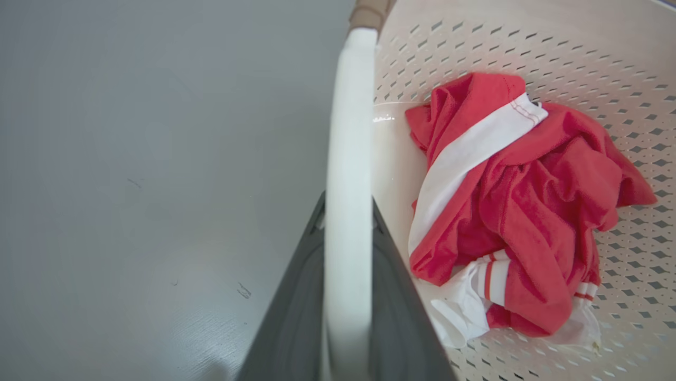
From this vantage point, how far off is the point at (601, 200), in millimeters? 168 millimeters
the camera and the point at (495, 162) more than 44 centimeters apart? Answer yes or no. no
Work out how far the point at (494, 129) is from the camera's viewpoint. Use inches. 7.1 inches
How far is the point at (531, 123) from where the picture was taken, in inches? 7.1 inches
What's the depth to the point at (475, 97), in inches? 7.2 inches
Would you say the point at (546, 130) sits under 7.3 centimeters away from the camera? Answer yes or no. no
